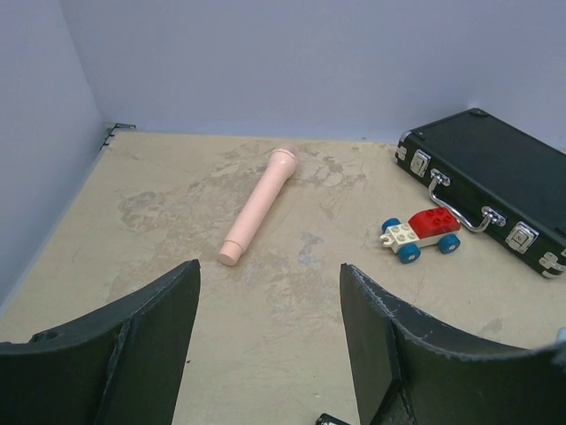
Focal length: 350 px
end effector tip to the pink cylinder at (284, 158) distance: 403 mm
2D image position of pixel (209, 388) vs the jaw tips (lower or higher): lower
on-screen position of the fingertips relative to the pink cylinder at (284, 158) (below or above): below
